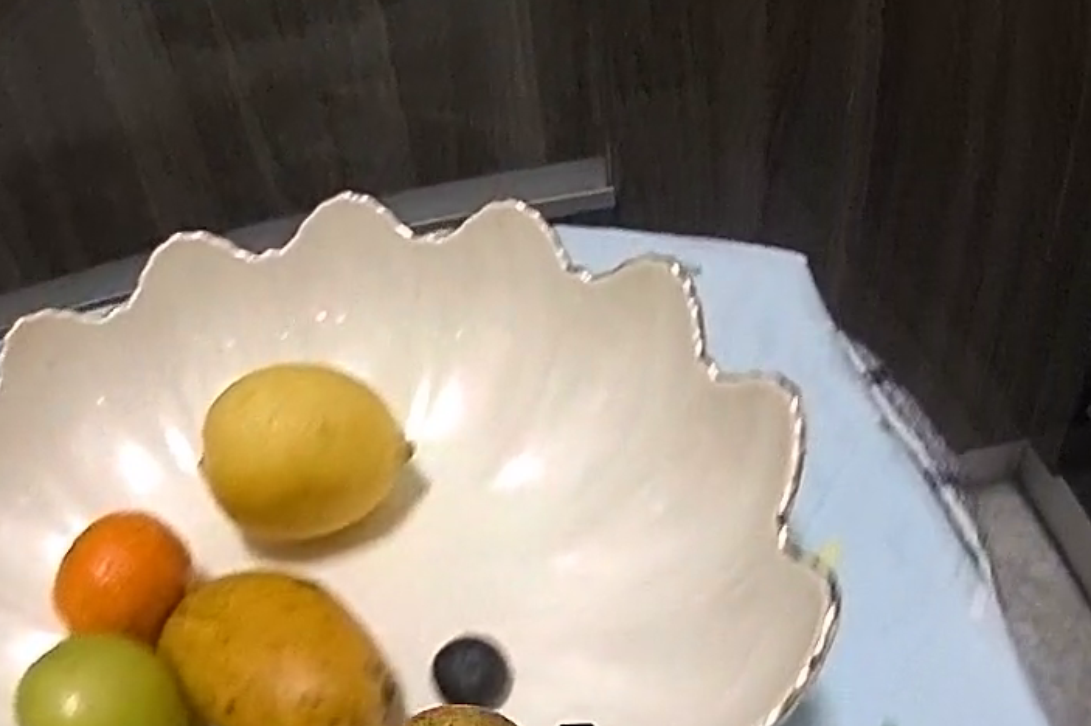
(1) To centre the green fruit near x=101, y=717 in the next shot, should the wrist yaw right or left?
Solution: left
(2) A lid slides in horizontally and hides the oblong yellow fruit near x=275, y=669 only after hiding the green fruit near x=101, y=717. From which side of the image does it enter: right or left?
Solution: left
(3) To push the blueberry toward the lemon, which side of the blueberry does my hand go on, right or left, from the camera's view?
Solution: right
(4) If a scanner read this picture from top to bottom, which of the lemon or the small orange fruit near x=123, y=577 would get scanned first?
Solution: the lemon
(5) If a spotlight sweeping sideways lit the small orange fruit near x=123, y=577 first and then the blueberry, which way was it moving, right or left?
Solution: right
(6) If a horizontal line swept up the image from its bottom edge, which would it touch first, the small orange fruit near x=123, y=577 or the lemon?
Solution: the small orange fruit
